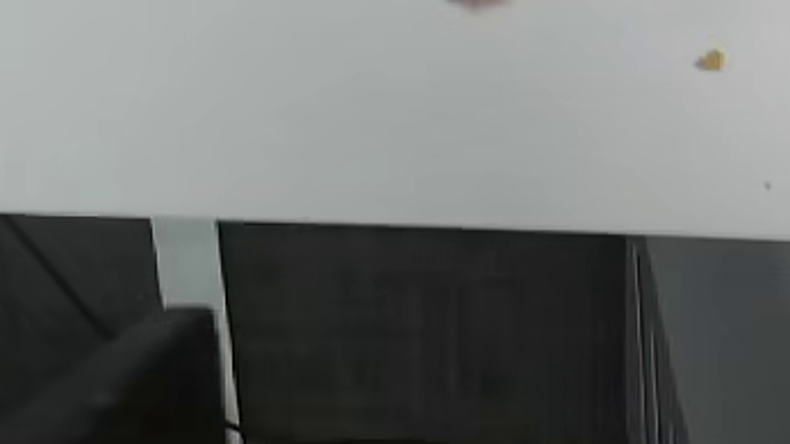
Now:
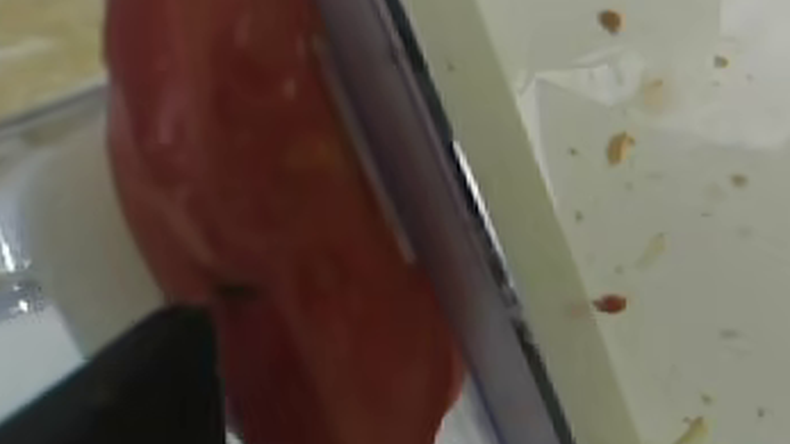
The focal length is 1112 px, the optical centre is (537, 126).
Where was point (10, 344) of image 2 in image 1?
out of view
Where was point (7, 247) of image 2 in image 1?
out of view
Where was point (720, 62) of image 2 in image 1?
out of view
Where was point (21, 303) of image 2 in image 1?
out of view
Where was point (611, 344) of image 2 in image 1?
out of view
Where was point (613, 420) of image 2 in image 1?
out of view
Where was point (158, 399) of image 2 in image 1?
on the gripper
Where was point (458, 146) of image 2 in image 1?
out of view
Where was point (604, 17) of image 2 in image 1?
out of view
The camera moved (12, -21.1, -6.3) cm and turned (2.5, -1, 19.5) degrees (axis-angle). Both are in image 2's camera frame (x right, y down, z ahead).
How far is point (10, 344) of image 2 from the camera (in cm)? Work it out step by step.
Match in image 1: out of view, so can't triangulate
Depth by eye ≈ 20.9 cm
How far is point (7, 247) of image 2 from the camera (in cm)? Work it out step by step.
Match in image 1: out of view, so can't triangulate
Depth by eye ≈ 20.3 cm
